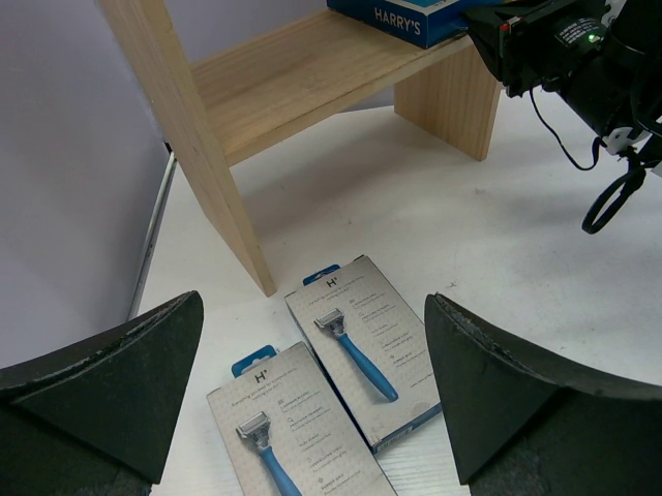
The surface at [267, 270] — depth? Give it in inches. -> I'd estimate 18.9 inches.
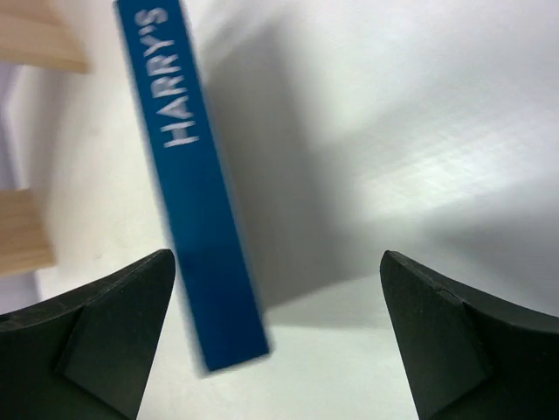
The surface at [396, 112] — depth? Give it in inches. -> I'd estimate 6.7 inches.
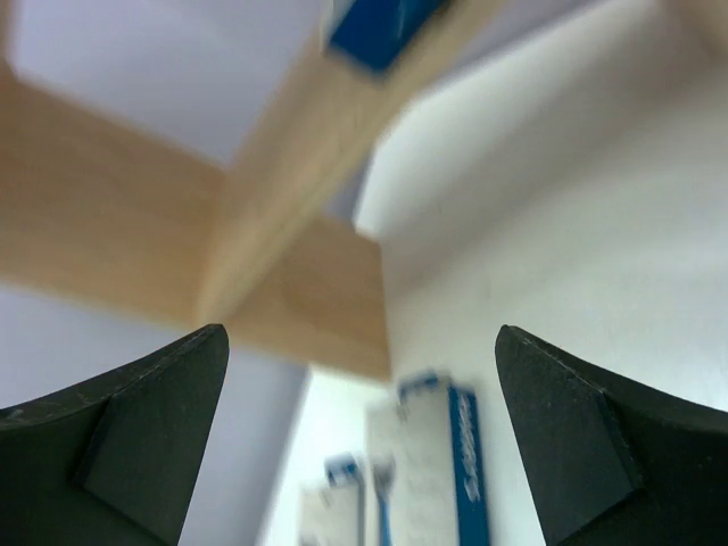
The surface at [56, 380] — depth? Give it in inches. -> I'd estimate 19.5 inches.
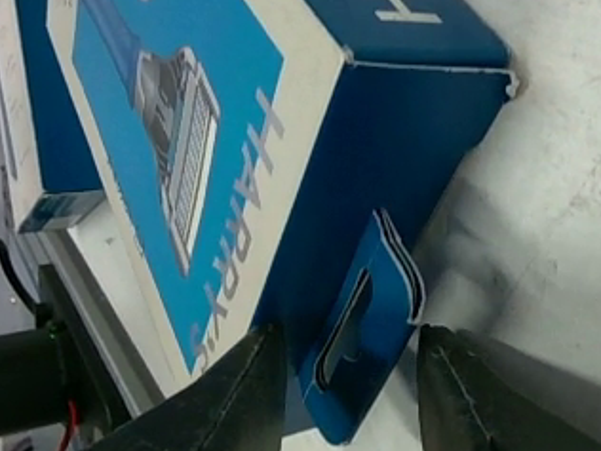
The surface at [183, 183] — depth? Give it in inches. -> I'd estimate 6.9 inches.
